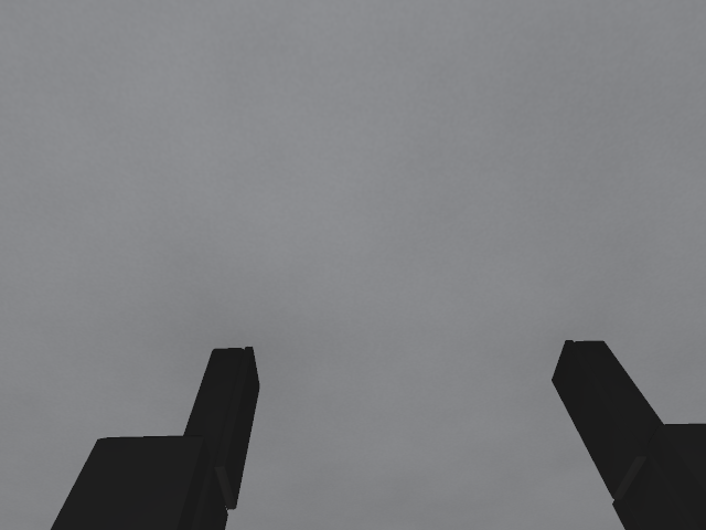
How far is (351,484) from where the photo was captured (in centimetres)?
13.8

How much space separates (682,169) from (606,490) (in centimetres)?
11.4

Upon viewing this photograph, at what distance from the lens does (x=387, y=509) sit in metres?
0.148

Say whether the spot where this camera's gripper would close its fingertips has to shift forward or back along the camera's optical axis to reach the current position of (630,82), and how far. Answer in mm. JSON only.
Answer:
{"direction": "back", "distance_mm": 29}

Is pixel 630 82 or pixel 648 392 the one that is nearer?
pixel 630 82

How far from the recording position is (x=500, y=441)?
0.129 meters

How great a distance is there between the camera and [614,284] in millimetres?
98

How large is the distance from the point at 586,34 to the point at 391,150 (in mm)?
35

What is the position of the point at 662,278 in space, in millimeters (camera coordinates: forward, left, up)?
(97, -68, -3)

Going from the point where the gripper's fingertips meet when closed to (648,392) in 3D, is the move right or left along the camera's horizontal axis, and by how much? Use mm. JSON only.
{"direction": "right", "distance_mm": 67}

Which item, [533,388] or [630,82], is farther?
[533,388]

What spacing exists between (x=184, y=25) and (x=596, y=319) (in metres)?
0.103

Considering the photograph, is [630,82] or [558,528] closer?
[630,82]

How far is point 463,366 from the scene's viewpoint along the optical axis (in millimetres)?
111

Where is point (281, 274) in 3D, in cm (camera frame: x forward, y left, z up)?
(9.3, 1.5, -0.2)

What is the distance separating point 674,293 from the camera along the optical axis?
0.327 feet

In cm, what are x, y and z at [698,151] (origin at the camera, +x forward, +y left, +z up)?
(8.1, -6.4, 2.1)

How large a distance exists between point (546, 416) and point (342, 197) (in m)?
0.088

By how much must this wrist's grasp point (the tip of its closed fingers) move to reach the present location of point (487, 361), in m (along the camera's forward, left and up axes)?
(0.008, -0.021, -0.001)

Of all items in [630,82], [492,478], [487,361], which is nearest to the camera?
[630,82]

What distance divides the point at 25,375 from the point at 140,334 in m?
0.033

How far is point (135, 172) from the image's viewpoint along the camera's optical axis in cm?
8.0

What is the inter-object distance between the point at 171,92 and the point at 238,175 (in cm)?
1.7

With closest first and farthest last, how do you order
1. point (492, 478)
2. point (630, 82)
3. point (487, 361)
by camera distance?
point (630, 82) → point (487, 361) → point (492, 478)

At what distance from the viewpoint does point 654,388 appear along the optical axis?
11.8 cm

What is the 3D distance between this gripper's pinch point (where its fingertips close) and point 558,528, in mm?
110

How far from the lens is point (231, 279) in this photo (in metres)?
0.094
